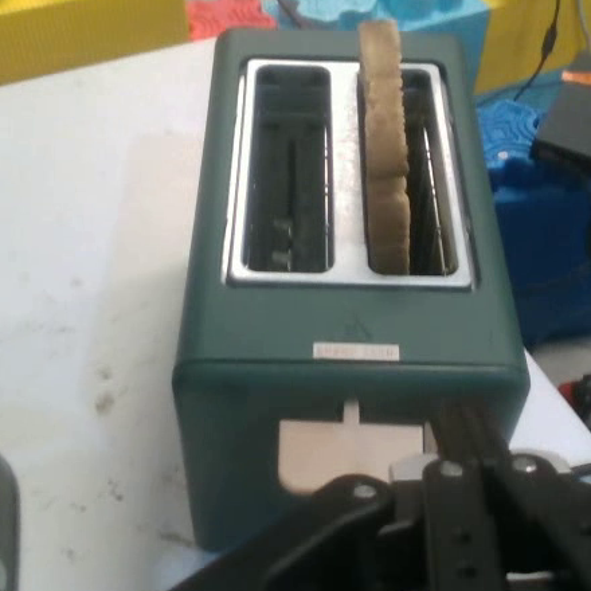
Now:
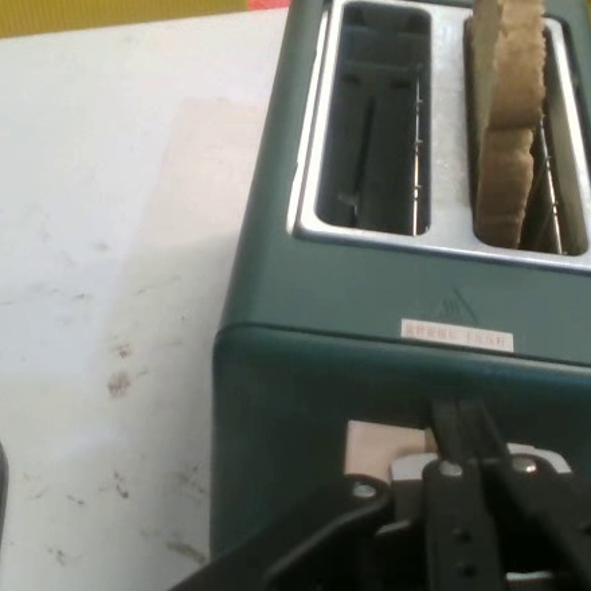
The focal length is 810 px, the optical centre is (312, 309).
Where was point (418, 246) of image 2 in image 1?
[324, 281]
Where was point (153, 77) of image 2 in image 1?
[105, 118]
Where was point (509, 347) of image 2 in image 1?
[396, 356]
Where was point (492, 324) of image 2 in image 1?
[383, 339]
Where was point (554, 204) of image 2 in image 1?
[438, 227]
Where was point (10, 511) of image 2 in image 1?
[24, 521]
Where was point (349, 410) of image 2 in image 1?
[282, 416]
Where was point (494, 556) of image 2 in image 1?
on the gripper
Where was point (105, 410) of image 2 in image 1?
[95, 427]
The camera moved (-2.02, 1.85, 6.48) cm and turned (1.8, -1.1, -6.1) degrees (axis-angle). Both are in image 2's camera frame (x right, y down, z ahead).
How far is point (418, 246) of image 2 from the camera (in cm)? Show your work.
In image 1: (324, 281)
Lens distortion: small
Without the rotation = (324, 281) rotated by (-1.8, 1.1, 6.1) degrees = (341, 309)
Disparity in x = 341 - 418 = -77 px
Pixels from centre = 341 - 312 = 29 px
Depth = (focal length × move right - pixels from centre × move ahead) / disparity = (810 × (-2.02) - 29 × 6.48) / (-77) = (-1636.2 - 187.92) / (-77) = -1824.12 / (-77) = 23.7 cm
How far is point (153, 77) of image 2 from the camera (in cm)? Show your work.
In image 1: (105, 118)
Lens distortion: small
Without the rotation = (105, 118) rotated by (-1.8, 1.1, 6.1) degrees = (143, 126)
Disparity in y = 126 - 77 = 49 px
Pixels from centre = 126 - 309 = -183 px
Depth = (focal length × move down - pixels from centre × move ahead) / disparity = (810 × 1.85 - (-183) × 6.48) / 49 = (1498.5 - (-1185.84)) / 49 = 2684.34 / 49 = 54.8 cm
